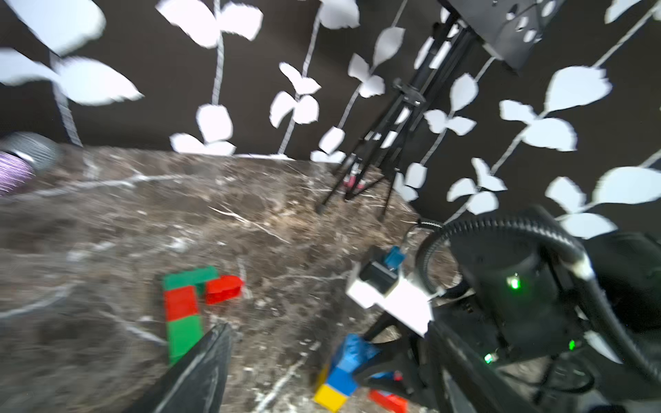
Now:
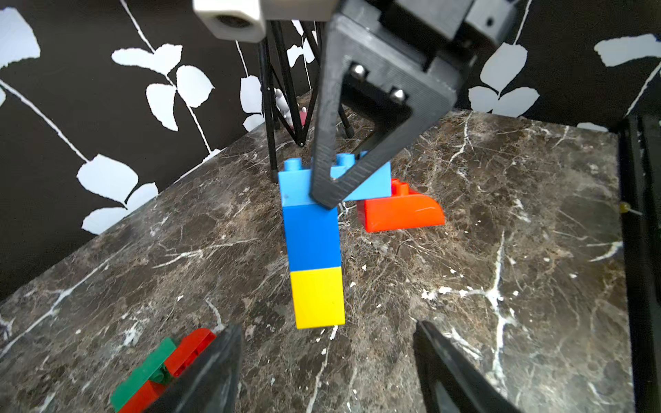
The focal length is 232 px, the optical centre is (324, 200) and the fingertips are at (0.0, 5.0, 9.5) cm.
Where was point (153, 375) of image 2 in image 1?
[196, 285]
